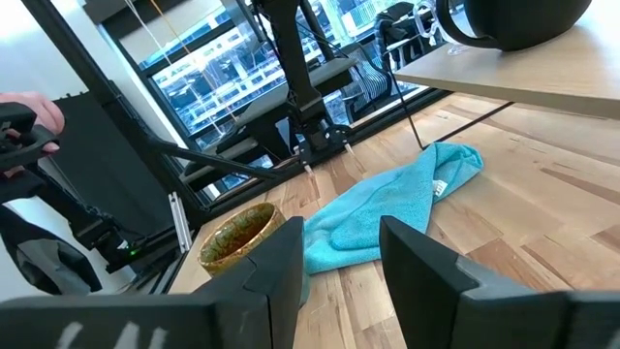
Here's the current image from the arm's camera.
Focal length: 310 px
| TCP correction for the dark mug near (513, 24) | Right 17.0 centimeters and up 8.4 centimeters |
